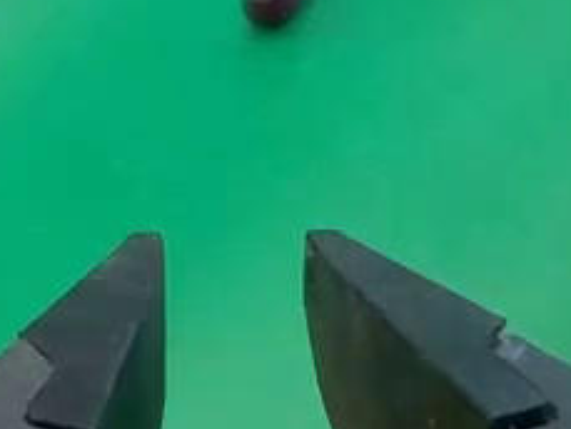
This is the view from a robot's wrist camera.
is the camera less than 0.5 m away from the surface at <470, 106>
Yes.
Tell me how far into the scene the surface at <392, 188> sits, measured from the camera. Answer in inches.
Approx. 12 in.
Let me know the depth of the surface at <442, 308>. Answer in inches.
Approx. 3 in.
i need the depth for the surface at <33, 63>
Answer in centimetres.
Approx. 34 cm.
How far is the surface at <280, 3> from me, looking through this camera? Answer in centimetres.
Approx. 34 cm.
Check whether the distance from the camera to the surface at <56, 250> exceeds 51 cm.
No.
